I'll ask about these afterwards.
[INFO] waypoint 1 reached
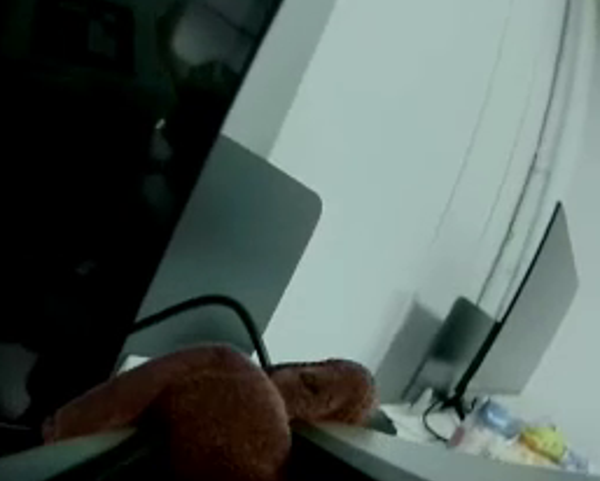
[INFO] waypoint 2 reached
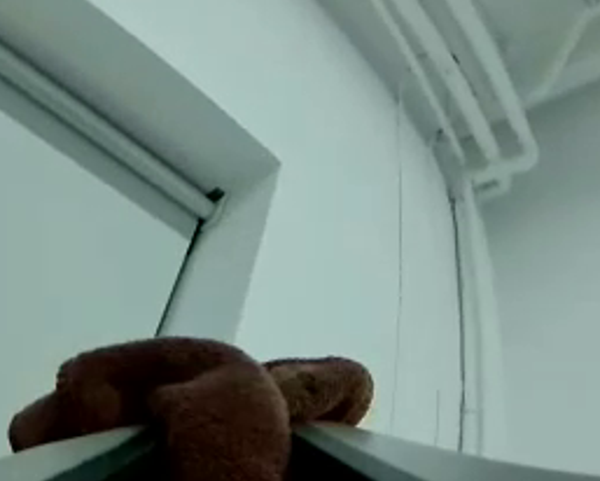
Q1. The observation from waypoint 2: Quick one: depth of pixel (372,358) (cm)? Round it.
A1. 76 cm.

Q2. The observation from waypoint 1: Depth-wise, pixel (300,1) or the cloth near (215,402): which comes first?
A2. The cloth near (215,402).

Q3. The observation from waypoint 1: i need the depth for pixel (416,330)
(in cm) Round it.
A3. 87 cm.

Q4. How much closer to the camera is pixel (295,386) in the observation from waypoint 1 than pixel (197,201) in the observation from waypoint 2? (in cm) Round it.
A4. 62 cm.

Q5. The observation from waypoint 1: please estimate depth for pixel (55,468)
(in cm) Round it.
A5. 5 cm.

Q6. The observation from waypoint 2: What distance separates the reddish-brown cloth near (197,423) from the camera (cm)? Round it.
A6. 9 cm.

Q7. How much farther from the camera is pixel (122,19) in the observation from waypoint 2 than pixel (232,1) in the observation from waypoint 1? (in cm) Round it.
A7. 40 cm.

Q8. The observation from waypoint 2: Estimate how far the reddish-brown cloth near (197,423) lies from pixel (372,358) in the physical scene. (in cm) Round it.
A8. 73 cm.

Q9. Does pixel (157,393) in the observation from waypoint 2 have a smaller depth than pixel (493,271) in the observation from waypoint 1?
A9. Yes.

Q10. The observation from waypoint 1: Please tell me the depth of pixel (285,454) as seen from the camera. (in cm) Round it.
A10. 8 cm.

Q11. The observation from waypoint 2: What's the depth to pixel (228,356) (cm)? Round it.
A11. 10 cm.

